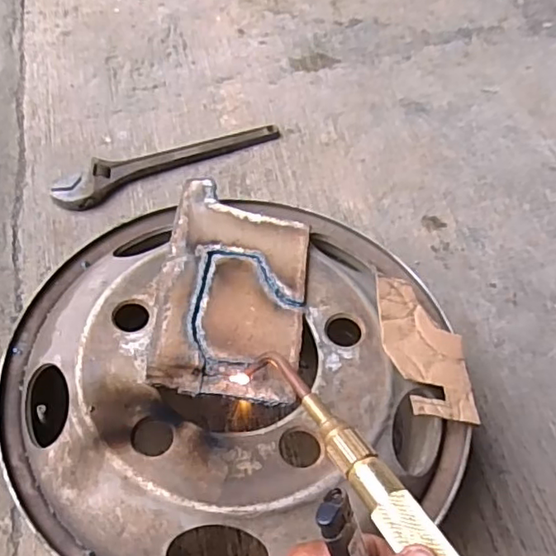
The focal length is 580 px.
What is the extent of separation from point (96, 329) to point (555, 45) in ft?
3.819

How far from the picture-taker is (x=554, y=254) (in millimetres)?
908

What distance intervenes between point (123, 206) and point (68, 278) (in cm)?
32.2

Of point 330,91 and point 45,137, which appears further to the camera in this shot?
point 330,91

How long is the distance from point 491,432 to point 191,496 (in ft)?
1.416

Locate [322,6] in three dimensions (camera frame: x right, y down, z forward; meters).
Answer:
(0.090, -0.569, 1.309)

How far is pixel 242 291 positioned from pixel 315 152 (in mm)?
528

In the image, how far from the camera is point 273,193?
941mm

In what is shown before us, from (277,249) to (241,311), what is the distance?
0.081 m

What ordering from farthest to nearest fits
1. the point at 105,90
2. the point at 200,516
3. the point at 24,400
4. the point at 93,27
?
the point at 93,27 > the point at 105,90 > the point at 24,400 > the point at 200,516

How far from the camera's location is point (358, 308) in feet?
1.805

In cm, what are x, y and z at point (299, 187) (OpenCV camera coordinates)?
(3.2, -14.1, 95.5)

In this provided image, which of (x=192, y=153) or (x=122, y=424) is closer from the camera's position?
(x=122, y=424)

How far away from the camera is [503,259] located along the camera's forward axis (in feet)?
2.929

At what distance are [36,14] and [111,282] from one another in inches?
36.33

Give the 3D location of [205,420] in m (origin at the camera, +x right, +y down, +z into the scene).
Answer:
(-0.091, 0.179, 0.699)

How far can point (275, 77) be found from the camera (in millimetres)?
1142

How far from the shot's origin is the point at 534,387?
760 millimetres

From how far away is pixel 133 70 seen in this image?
1120mm

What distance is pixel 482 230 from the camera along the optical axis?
925 millimetres

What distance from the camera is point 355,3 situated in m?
1.321

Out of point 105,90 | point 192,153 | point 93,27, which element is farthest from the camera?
point 93,27

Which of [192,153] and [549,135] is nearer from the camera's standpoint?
[192,153]
